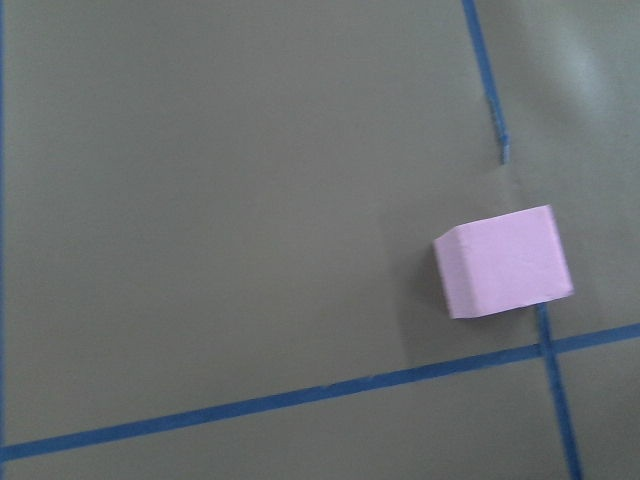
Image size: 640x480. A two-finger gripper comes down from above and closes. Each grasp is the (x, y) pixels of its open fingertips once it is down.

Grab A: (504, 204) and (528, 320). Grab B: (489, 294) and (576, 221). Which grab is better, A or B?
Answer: A

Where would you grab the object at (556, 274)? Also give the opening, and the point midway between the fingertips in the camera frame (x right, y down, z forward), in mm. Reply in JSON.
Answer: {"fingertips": [[480, 212], [505, 321]], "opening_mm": 81, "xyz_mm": [125, 18, 336]}

